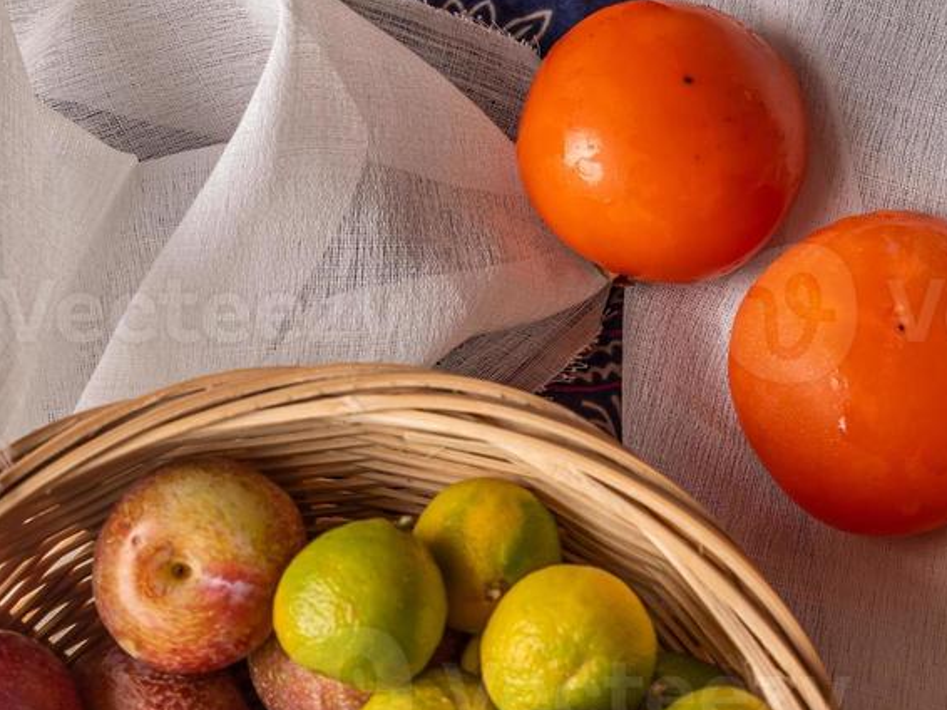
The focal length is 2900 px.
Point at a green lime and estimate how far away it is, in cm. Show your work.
Position in the image: (360, 605)
Opposite edges: (271, 618), (442, 593)
Apparent size = √((442 − 271)² + (618 − 593)²) = 173 px
True size ≈ 3.2 cm
Distance from the camera = focal length × true size ÷ apparent size = 2900 × 3.2 ÷ 173 = 53.6 cm
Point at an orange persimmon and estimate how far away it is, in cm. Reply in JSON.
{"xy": [892, 372], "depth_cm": 60.2}
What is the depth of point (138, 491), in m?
0.56
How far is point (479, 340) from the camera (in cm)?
67.4
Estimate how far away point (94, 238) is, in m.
0.64
